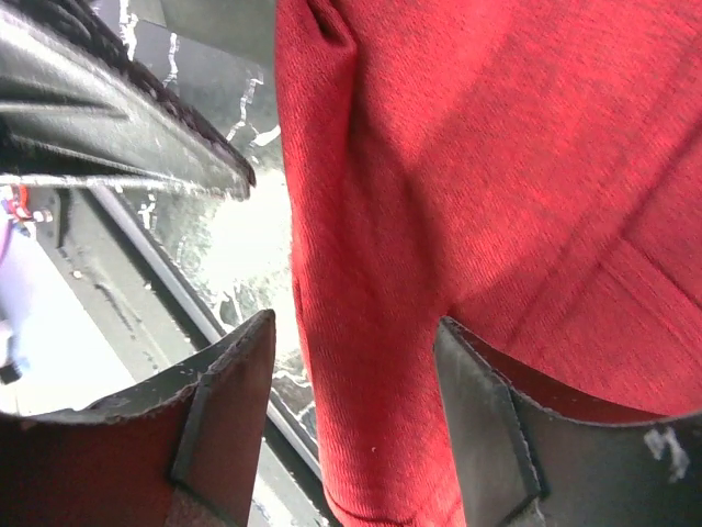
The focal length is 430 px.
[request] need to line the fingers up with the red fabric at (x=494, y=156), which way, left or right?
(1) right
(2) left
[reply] 1
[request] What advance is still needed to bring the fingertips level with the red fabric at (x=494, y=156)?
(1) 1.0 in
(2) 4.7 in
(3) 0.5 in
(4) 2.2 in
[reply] 1
